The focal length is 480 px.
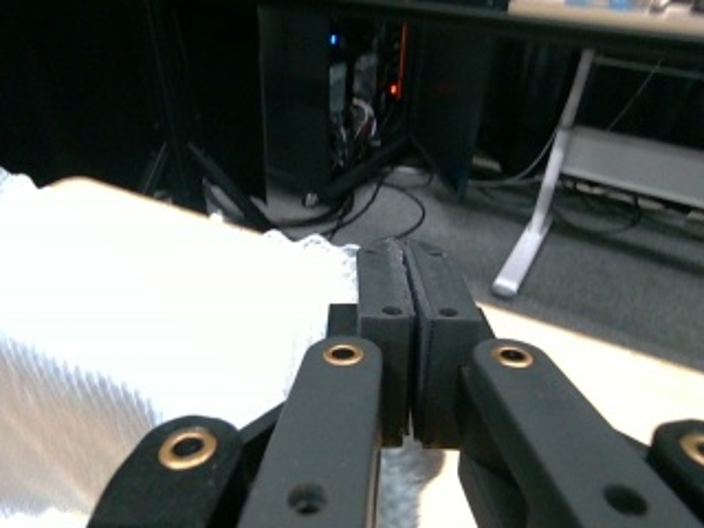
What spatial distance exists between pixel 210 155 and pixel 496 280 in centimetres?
95.2

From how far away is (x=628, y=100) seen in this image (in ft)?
4.978

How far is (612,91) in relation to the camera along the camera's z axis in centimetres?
152.4

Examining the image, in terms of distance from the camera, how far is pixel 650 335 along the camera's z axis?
1.225 m

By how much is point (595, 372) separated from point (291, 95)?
50.90 inches

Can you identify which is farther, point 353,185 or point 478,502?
point 353,185

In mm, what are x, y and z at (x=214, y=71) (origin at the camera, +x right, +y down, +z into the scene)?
(-396, -556, 1382)

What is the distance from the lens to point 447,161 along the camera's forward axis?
1.579 m

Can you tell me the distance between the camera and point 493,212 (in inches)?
67.15

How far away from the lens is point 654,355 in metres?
1.172

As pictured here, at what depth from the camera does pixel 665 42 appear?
780 mm

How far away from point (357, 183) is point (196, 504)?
172.4 cm

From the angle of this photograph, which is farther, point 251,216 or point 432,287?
point 251,216

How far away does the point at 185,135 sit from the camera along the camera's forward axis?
1431 millimetres

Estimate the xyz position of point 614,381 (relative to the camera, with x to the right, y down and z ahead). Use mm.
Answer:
(185, 83, 333)

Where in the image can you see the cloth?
(93, 331)

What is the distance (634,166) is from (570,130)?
8.00 inches

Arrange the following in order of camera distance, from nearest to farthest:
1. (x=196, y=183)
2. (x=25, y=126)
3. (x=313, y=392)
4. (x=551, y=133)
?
(x=313, y=392) < (x=25, y=126) < (x=196, y=183) < (x=551, y=133)
